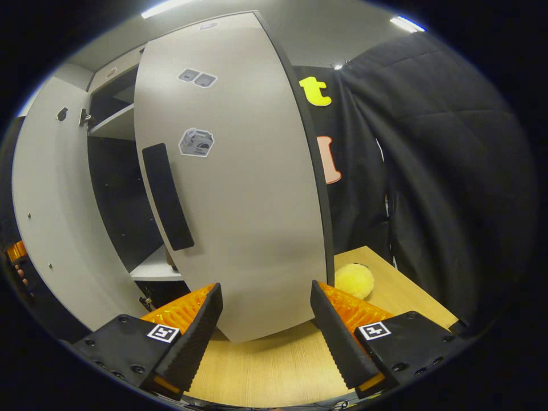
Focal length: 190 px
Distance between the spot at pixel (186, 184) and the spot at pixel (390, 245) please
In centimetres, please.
110.1 centimetres
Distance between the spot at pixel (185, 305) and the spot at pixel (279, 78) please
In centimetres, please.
34.9 centimetres
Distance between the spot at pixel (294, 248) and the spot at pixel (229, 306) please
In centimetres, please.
16.7 centimetres
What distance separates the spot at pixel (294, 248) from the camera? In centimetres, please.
28.6 centimetres
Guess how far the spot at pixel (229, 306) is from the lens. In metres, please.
0.268 metres
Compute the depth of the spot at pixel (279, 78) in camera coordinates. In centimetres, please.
22.9 centimetres
